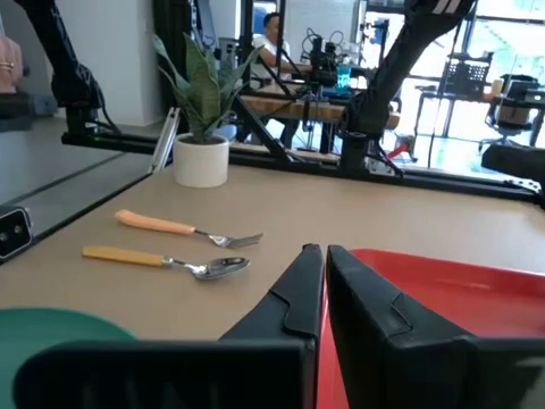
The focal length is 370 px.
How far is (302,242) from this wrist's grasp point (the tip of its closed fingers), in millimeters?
388

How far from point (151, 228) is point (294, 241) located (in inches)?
7.50

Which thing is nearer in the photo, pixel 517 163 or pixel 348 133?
pixel 517 163

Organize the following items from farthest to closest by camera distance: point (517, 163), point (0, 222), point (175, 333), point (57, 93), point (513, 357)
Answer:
point (57, 93)
point (0, 222)
point (175, 333)
point (517, 163)
point (513, 357)

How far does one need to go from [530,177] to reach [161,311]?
33.3cm

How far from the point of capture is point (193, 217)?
1.792 ft

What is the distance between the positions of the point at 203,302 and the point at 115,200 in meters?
0.298

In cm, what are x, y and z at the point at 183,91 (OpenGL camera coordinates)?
(-14.8, 18.9, -62.6)

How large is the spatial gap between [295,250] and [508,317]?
0.804 feet

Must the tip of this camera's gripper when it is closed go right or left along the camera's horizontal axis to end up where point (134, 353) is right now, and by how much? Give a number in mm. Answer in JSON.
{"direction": "left", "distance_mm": 31}

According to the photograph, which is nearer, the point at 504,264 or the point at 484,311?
the point at 484,311

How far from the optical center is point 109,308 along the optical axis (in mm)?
350

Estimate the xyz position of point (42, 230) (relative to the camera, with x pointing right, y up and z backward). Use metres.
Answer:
(-0.296, -0.033, -0.492)

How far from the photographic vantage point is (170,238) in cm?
48.5

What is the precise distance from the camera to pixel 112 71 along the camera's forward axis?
4290 millimetres

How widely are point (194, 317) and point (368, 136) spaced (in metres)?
0.507

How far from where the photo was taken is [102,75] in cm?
433.8

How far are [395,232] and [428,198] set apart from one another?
19.6 cm

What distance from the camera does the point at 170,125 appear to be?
0.759 metres

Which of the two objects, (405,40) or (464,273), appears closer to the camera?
(464,273)

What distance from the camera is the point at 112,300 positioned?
0.363 m

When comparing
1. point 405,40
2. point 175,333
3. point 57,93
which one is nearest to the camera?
point 175,333

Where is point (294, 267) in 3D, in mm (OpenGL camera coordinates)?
(5, -15, -89)

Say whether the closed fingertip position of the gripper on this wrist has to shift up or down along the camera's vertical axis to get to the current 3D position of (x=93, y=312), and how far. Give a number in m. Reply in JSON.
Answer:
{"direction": "down", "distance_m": 0.080}

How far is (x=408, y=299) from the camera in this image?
71mm

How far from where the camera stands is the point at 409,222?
580 millimetres

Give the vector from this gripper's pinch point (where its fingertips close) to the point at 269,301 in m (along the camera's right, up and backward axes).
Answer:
(-0.018, 0.000, 0.037)
